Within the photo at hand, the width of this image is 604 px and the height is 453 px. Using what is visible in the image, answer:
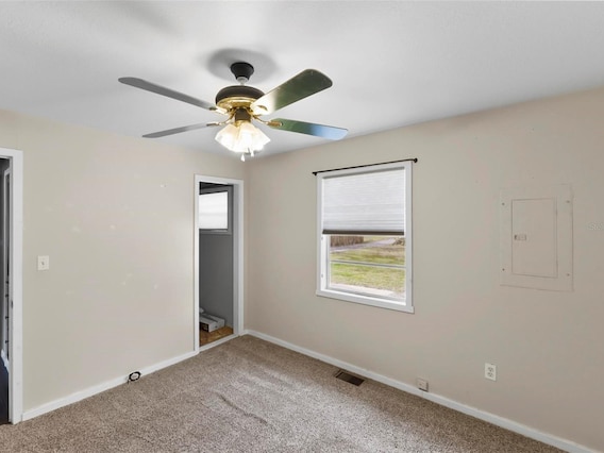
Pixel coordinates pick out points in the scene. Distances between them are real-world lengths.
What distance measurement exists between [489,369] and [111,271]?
3.25 metres

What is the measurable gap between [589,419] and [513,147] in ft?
6.01

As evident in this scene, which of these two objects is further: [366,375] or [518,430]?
[366,375]

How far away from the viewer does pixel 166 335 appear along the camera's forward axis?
10.4ft

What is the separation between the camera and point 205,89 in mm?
1859

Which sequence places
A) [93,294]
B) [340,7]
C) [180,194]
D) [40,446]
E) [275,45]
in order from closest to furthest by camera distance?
[340,7], [275,45], [40,446], [93,294], [180,194]

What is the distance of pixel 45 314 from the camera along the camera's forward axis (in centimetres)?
233

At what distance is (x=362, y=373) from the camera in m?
3.02

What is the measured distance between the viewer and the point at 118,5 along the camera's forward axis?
3.73 feet

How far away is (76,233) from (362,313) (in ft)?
8.78

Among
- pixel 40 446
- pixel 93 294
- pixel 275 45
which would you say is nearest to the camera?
pixel 275 45

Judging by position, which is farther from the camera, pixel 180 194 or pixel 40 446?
pixel 180 194

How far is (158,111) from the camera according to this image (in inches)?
87.2

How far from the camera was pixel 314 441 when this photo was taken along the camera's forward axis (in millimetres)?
2103

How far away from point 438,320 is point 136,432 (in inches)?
96.6

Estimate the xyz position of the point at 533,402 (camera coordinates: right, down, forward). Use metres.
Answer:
(1.60, 1.22, 2.21)

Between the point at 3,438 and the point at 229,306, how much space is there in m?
2.46

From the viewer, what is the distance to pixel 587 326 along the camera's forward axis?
6.69 ft

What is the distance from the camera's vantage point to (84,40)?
134 centimetres

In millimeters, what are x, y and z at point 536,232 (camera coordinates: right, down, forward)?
(1611, 40, 2198)

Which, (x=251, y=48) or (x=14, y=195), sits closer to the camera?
(x=251, y=48)

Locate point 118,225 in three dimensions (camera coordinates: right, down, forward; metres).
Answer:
(-1.72, -0.01, 2.77)

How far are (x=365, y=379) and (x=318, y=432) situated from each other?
2.94ft
